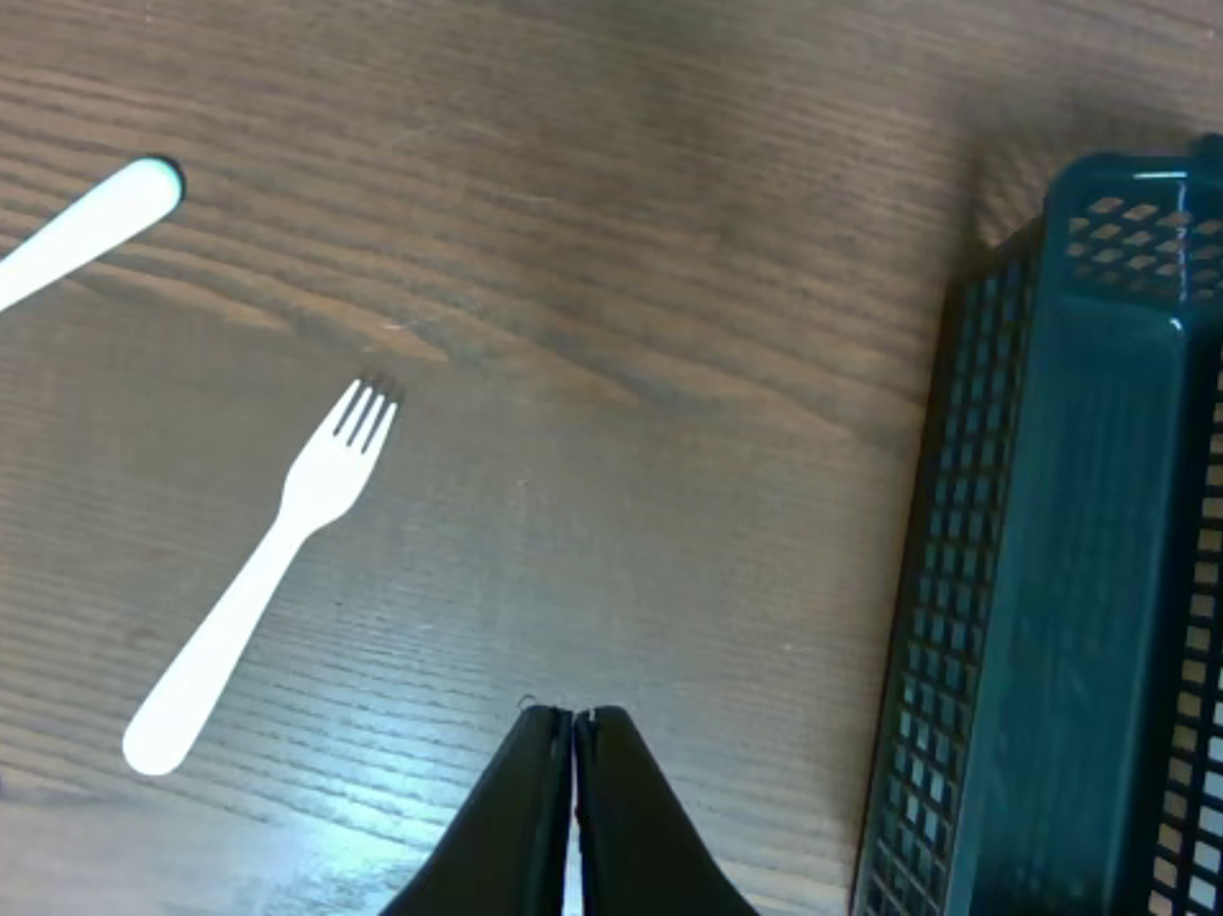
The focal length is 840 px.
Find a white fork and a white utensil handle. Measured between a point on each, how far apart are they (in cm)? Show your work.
White fork: pixel (332, 468), depth ≈ 30.9 cm
White utensil handle: pixel (173, 714), depth ≈ 30.2 cm
Difference across the image ≈ 10.6 cm
Depth difference = 30.9 − 30.2 = 0.7 cm
Straight-line distance = √(difference across the image² + depth difference²) = √(10.6² + 0.7²) = 10.6 cm
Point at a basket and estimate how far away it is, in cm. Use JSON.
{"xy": [1124, 773], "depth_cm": 32.0}
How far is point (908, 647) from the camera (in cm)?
30.5
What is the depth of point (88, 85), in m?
0.314
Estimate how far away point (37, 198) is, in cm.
31.0
